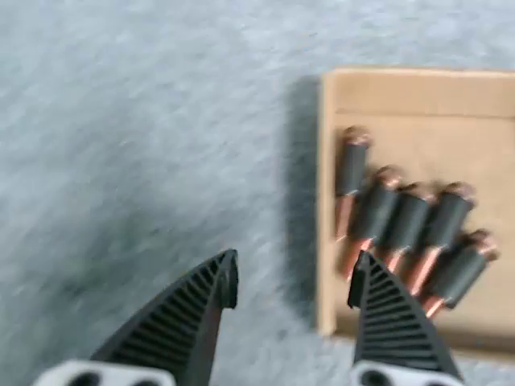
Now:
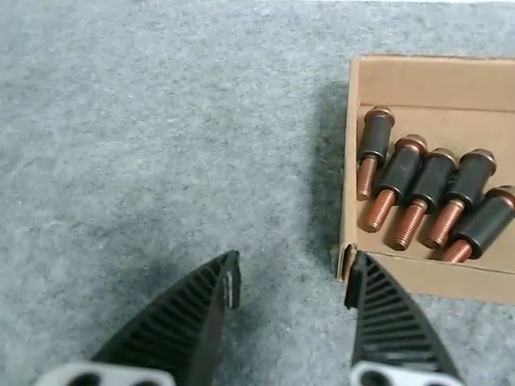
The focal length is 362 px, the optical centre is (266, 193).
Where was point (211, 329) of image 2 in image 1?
on the gripper
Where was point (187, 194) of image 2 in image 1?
[154, 241]
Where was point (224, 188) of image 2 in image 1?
[194, 231]
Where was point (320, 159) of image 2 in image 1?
[295, 187]
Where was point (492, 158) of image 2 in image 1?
[471, 194]
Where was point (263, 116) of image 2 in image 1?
[229, 129]
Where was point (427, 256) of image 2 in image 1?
hidden
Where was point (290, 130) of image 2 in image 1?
[260, 148]
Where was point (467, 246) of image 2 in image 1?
[438, 302]
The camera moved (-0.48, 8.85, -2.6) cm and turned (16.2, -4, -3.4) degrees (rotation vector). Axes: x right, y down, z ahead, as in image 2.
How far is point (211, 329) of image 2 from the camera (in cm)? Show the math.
Match in image 1: it moves with the camera, so can't triangulate
Depth ≈ 9.6 cm
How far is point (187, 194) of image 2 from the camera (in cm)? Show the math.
Match in image 1: (154, 241)
Lens distortion: small
Without the rotation = (154, 241) rotated by (-16.2, 4, 3.4) degrees = (168, 343)
Parallax in y = 343 - 194 = 149 px
Pixels from centre = 343 - 193 = 150 px
Depth = (focal length × move down - pixels from centre × move ahead) / parallax = (362 × 8.85 - 150 × (-2.6)) / 149 = (3203.7 - (-390)) / 149 = 3593.7 / 149 = 24.1 cm
